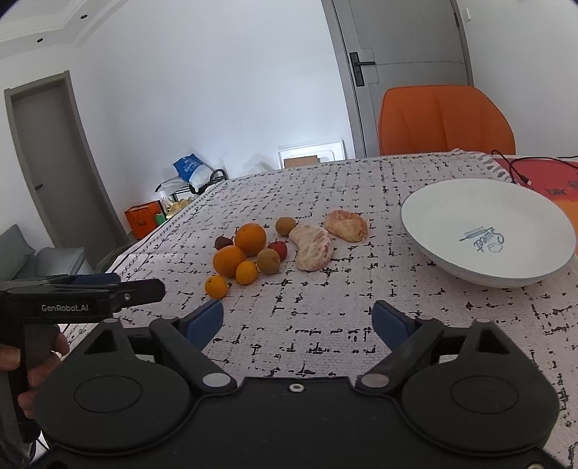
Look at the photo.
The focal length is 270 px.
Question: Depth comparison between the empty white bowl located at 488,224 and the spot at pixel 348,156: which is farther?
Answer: The spot at pixel 348,156

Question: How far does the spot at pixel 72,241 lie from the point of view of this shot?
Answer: Around 190 cm

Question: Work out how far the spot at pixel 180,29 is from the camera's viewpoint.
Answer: Around 144 cm

